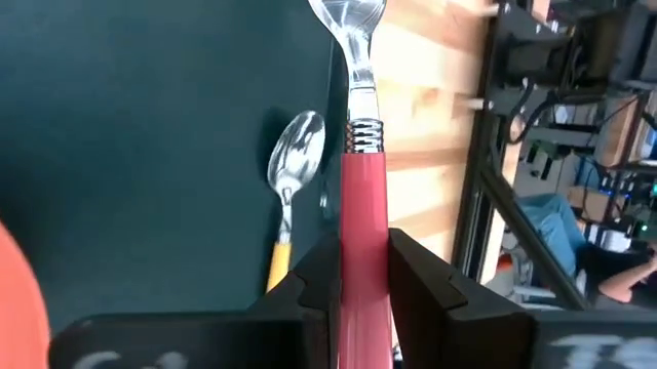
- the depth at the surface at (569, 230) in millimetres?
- 1810 millimeters.
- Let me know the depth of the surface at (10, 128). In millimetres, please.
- 145 millimeters.
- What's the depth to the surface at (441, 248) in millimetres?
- 458 millimeters.
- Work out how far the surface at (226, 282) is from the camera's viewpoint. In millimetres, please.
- 237 millimeters.
